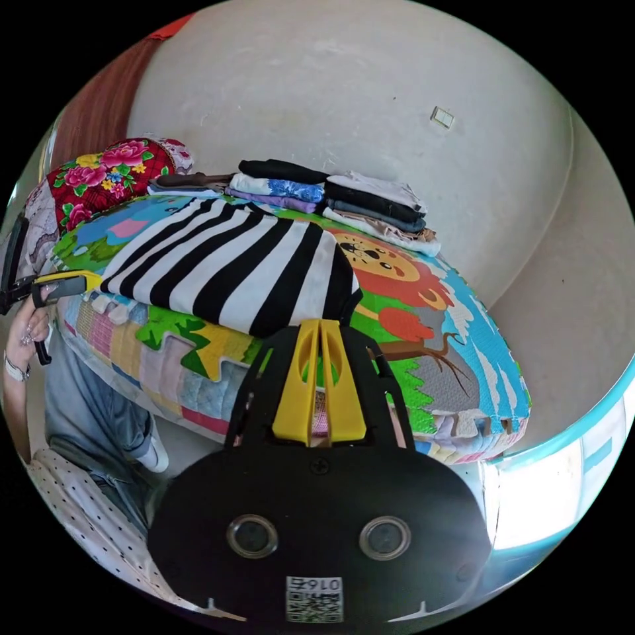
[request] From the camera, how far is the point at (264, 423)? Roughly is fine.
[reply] 0.06 metres
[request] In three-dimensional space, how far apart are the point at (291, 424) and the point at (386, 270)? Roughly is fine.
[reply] 0.55 metres
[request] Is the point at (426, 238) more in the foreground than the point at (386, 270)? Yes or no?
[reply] no
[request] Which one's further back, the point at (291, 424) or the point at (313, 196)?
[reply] the point at (313, 196)
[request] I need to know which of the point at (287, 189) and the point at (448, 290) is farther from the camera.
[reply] the point at (287, 189)
